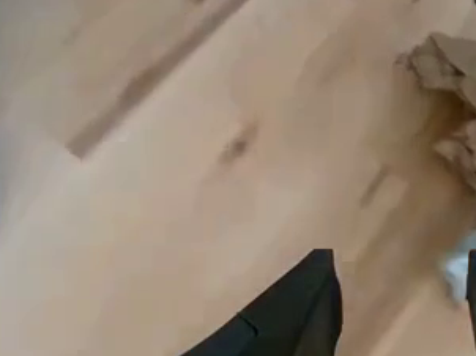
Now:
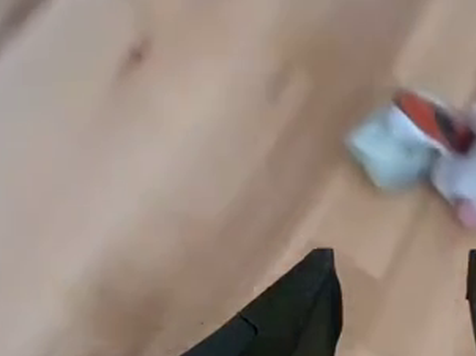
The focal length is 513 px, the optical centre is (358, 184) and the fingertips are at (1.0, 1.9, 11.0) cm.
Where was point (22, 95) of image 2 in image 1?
[126, 177]
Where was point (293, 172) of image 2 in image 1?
[382, 279]
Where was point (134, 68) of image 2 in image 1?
[235, 160]
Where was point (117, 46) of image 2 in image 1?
[221, 135]
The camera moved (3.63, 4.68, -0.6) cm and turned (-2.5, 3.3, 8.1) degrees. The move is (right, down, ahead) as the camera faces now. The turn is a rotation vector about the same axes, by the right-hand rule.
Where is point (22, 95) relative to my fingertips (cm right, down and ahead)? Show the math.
Match in image 1: (126, 177)
Lens distortion: small
With the camera's turn undone = (126, 177) rotated by (2.5, -3.3, -8.1) degrees = (89, 190)
Shift in y = 190 − 95 = 95 px
Pixels from centre = 190 − 184 = 6 px
Depth = (focal length × move down − pixels from centre × move ahead) ÷ shift = (513 × 4.68 − 6 × (-0.6)) ÷ 95 = (2400.84 − (-3.6)) ÷ 95 = 2404.44 ÷ 95 = 25.3 cm
Right of the camera ≈ -16.8 cm
Down from the camera ≈ -4.5 cm
Offset = (right, down, depth) − fingertips = (-16.8, -4.5, 25.3) − (1.0, 1.9, 11.0) = (-17.8, -6.4, 14.3) cm
Would the fingertips close on that exact spot? no
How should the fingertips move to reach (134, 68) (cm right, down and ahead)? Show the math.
Match in image 1: (235, 160)
Lens distortion: small
With the camera's turn undone = (235, 160) rotated by (2.5, -3.3, -8.1) degrees = (199, 157)
Shift in y = 157 − 68 = 89 px
Pixels from centre = 157 − 184 = -27 px
Depth = (focal length × move down − pixels from centre × move ahead) ÷ shift = (513 × 4.68 − (-27) × (-0.6)) ÷ 89 = (2400.84 − 16.2) ÷ 89 = 2384.64 ÷ 89 = 26.8 cm
Right of the camera = (x − centre x) × depth ÷ focal length = (134 − 358) × 26.8 ÷ 513 = -11.7 cm
Down from the camera = (y − centre y) × depth ÷ focal length = (68 − 184) × 26.8 ÷ 513 = -6.1 cm
Offset = (right, down, depth) − fingertips = (-11.7, -6.1, 26.8) − (1.0, 1.9, 11.0) = (-12.7, -8.0, 15.8) cm
Would the fingertips close on that exact spot? no
